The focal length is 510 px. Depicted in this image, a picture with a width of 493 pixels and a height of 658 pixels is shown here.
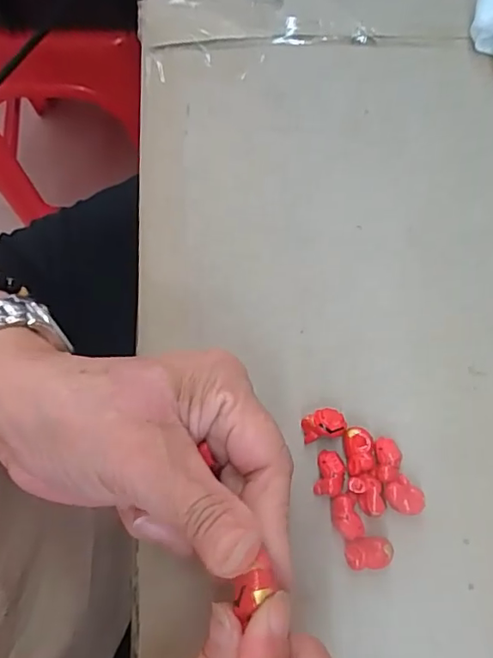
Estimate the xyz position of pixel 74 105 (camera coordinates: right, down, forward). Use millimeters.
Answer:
(-332, -439, 1086)

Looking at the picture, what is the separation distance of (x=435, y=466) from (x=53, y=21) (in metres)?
0.60

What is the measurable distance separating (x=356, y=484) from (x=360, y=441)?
19 millimetres

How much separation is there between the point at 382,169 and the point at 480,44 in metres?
0.10

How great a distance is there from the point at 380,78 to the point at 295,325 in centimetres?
14.9

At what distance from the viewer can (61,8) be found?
1.887 feet

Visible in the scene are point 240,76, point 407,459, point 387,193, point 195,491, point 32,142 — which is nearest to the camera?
point 195,491

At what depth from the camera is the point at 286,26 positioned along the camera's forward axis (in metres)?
0.29

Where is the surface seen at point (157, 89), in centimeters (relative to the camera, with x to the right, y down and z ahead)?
(-4.8, -13.3, 30.2)

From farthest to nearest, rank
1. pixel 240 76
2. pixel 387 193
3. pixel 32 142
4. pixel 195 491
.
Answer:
pixel 32 142, pixel 240 76, pixel 387 193, pixel 195 491

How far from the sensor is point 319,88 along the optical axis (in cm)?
28.4

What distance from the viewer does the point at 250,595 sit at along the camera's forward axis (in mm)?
161

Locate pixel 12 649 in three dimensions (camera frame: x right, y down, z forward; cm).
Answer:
(-10.7, 14.9, 24.4)

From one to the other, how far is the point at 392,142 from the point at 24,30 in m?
0.51

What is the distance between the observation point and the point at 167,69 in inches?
11.96

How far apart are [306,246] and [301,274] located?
1.5 centimetres

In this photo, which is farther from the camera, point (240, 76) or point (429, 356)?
point (240, 76)

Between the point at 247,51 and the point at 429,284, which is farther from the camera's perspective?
the point at 247,51

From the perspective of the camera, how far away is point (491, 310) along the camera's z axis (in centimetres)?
25.1

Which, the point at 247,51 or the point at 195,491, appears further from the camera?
the point at 247,51

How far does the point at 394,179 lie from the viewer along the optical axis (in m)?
0.26

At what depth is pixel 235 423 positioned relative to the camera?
0.606ft

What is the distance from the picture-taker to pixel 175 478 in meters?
0.17
